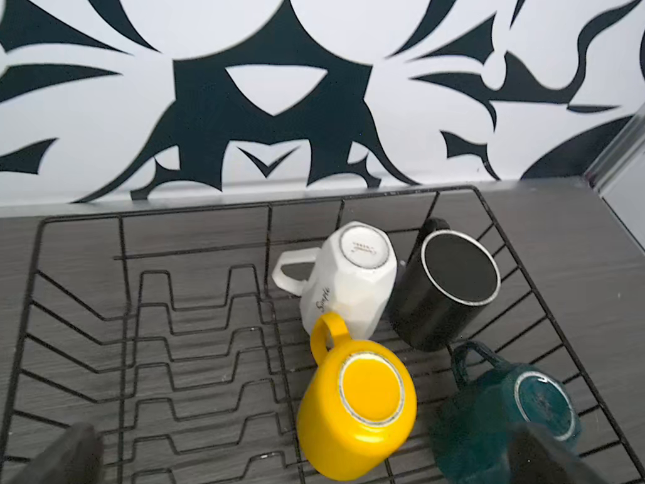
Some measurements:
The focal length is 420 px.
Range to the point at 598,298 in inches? 23.5
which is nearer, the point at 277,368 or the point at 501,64 point at 277,368
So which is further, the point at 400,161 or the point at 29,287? point at 400,161
